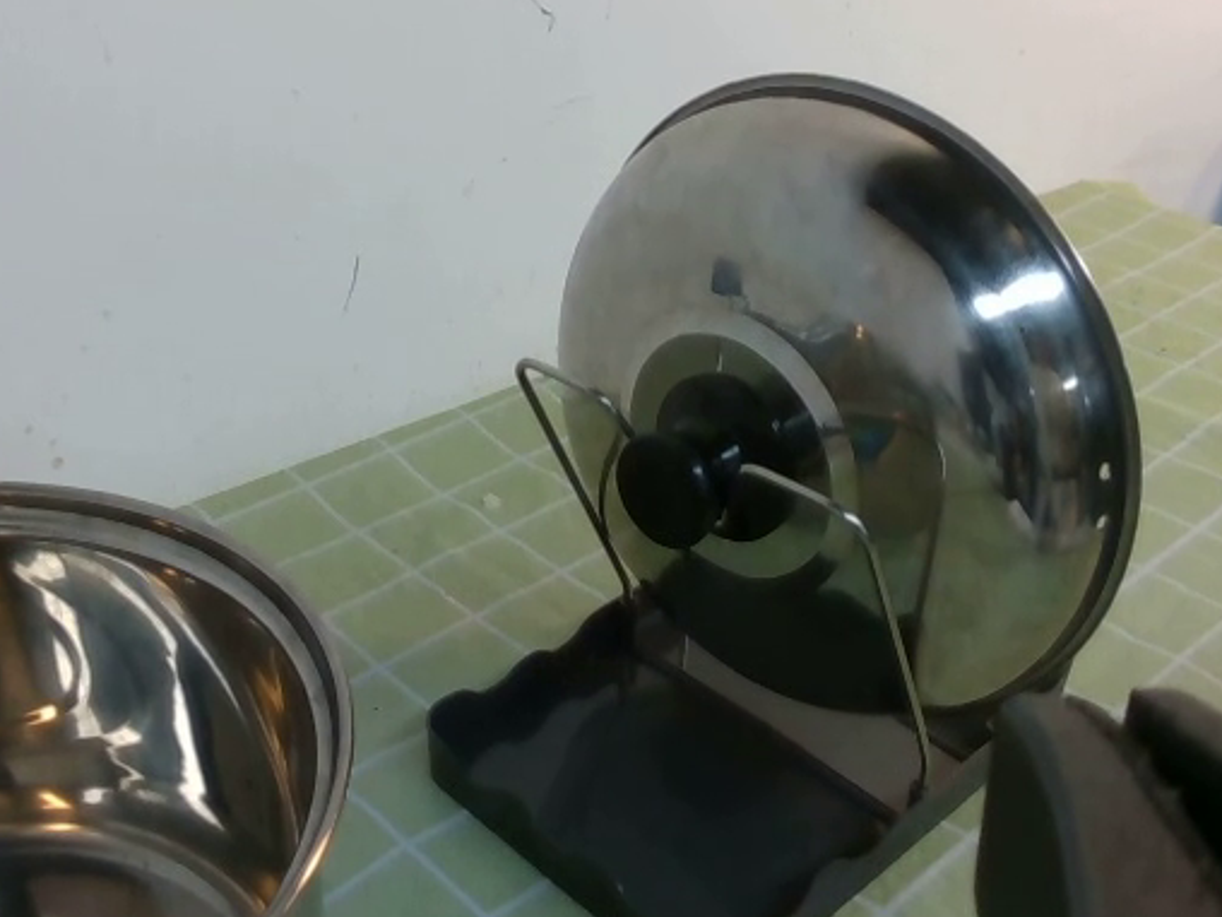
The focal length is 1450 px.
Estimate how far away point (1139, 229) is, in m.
0.96
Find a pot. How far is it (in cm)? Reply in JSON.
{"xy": [63, 713], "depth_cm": 45.9}
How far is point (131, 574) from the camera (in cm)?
43.1
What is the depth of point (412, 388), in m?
0.70
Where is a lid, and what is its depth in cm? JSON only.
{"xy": [821, 294], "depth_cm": 42.4}
